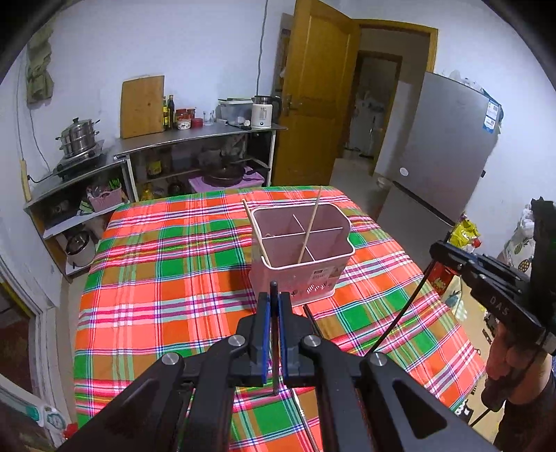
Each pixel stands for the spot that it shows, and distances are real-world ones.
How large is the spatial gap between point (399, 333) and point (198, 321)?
35.8 cm

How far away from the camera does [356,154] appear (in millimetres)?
3476

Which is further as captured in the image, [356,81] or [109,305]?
[356,81]

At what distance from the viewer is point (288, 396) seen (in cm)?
24.2

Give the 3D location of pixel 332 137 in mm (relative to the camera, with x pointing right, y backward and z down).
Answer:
(578, -1927, -1070)

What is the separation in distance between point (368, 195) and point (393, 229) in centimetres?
126.1

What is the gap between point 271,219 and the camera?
338 mm

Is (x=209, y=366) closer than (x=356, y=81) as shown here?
Yes

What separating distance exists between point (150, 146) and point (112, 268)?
92.0 centimetres

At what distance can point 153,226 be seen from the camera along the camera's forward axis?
475 mm

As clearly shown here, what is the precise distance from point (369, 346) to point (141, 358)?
37.0cm

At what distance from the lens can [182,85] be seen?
3.741ft

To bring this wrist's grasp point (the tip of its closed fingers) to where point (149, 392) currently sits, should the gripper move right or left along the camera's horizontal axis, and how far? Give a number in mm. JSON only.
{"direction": "left", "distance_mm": 41}

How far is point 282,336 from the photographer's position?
0.276ft

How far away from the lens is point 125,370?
21.9 centimetres

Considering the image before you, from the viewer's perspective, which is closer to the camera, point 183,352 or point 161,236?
point 183,352

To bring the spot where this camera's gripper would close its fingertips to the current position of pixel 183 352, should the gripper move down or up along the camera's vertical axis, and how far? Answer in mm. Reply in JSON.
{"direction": "down", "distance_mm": 127}

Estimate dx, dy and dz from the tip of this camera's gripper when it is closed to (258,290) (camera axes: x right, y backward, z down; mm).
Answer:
(-29, -211, 42)

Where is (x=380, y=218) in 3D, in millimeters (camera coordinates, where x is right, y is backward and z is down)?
(725, -1350, -175)

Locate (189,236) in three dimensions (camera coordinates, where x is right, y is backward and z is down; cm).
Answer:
(-19.0, -44.5, -1.5)

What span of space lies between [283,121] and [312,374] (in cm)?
173.3

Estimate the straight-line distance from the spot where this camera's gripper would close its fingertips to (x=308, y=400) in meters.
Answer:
0.221

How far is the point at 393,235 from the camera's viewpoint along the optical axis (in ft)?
4.238

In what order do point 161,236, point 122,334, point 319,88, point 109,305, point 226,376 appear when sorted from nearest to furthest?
point 226,376, point 122,334, point 109,305, point 161,236, point 319,88

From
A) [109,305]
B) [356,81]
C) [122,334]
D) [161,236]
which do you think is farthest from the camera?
[356,81]

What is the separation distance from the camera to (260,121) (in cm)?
129.0

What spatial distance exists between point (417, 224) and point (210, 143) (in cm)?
158.9
